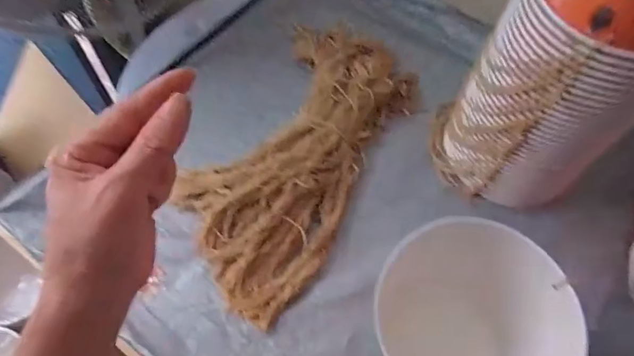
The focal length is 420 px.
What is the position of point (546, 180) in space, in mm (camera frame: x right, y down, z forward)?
(270, 3, 491)

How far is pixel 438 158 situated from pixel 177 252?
35.2cm

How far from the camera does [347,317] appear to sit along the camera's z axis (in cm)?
45.3

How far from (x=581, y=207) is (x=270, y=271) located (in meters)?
0.391

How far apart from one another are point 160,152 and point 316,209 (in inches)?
11.00

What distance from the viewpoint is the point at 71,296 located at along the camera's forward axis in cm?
23.4

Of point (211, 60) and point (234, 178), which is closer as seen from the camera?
point (234, 178)

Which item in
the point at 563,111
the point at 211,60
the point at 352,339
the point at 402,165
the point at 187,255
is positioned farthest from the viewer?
the point at 211,60

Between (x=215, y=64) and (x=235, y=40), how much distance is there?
0.178 ft

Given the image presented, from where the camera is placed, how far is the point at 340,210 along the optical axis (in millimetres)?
511

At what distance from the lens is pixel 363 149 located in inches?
22.08

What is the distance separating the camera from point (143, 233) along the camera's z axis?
0.256 m

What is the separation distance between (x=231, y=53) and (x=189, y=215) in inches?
10.60

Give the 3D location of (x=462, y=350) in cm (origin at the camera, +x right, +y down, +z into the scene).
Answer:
(14.2, 16.9, 40.9)

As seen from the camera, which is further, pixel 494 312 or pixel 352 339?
pixel 352 339

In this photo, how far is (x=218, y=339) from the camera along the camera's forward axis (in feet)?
1.453

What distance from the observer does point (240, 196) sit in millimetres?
486

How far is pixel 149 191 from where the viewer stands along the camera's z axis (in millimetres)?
249

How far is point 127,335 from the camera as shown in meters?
0.441

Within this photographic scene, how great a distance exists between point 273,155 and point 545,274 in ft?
1.054

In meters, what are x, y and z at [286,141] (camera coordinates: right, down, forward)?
(-0.039, -0.046, 0.533)

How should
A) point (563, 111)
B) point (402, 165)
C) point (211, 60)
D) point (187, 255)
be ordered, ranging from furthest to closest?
point (211, 60) > point (402, 165) > point (187, 255) > point (563, 111)

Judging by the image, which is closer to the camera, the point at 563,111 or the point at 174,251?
the point at 563,111
